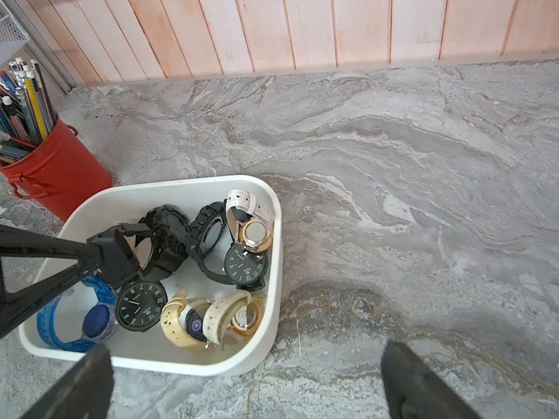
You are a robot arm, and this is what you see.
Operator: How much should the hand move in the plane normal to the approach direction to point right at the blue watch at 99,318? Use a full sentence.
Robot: The alignment correction needed for the blue watch at 99,318 in the gripper frame is 6.0in to the left and 6.7in down.
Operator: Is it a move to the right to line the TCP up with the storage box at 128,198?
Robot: No
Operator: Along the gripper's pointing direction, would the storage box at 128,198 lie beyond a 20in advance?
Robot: No
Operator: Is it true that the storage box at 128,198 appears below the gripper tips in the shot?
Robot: No.
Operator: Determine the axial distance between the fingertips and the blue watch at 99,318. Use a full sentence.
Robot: For the fingertips to be even with the blue watch at 99,318, the arm must advance 6.5in.
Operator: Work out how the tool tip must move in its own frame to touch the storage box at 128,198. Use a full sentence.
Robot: Measured from the fingertips in the tool frame, the storage box at 128,198 lies 5.7in to the left, 3.8in down and 10.2in forward.
